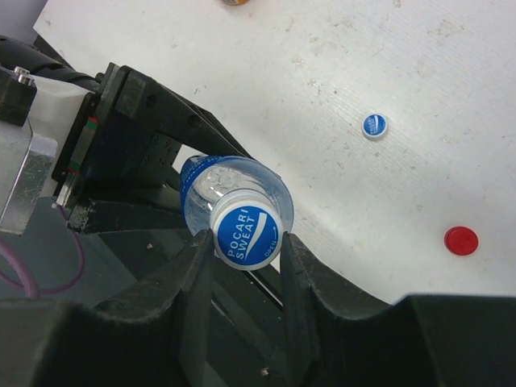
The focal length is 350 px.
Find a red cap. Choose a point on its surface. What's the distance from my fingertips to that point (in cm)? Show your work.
Where the fingertips would meet: pixel (246, 235), depth ≈ 14.9 cm
Red cap: pixel (461, 241), depth ≈ 37.8 cm
Ahead = object depth - fingertip depth = 37.8 - 14.9 = 22.9 cm
Right of the fingertips ≈ 22.9 cm
Down from the fingertips ≈ 3.5 cm
Straight-line distance = sqrt(ahead^2 + right^2 + down^2) = sqrt(22.9^2 + 22.9^2 + 3.5^2) = 32.6 cm
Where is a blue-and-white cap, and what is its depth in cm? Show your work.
Position in the image: (245, 222)
Edge pixels: (238, 189), (256, 269)
Apparent span = sqrt((256 - 238)^2 + (269 - 189)^2) = 82 px
Actual span ≈ 3.4 cm
Depth = focal length * actual span / apparent span = 350 * 3.4 / 82 = 14.5 cm
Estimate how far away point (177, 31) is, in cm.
52.7
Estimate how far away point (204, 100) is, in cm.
50.7
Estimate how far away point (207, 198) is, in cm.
17.9
